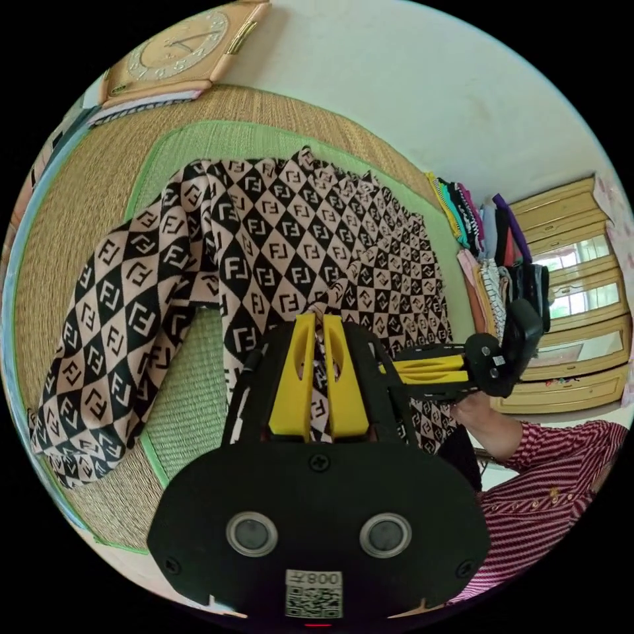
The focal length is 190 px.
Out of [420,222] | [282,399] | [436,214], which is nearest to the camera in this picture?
[282,399]

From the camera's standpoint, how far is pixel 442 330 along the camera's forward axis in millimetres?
445

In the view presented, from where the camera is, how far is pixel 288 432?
2.45 inches

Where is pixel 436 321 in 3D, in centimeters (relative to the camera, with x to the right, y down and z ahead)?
(30.6, -0.7, 44.1)

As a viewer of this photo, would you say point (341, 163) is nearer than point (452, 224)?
Yes

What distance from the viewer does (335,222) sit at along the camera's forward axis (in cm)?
30.6

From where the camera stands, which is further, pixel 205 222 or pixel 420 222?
pixel 420 222

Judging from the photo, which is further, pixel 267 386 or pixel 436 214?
pixel 436 214

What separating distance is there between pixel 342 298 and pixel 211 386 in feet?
0.69

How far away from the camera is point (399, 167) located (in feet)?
1.79

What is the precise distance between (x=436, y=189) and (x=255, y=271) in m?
1.07

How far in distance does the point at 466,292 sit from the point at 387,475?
36.15 inches

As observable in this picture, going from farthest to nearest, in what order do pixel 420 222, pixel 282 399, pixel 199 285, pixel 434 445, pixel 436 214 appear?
pixel 436 214 > pixel 420 222 > pixel 434 445 > pixel 199 285 > pixel 282 399

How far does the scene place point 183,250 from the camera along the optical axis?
0.15 m

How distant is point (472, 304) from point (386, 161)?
693mm

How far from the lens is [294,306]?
24.6 centimetres

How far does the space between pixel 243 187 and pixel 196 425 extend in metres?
0.32

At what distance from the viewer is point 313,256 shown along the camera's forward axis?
0.893 ft

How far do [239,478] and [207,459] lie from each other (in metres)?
0.01

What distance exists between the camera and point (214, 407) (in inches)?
7.09

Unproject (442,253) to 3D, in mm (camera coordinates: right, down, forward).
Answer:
(458, -261, 585)

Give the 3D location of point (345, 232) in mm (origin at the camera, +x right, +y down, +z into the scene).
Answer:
(44, -166, 315)

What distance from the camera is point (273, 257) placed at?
23.8 cm
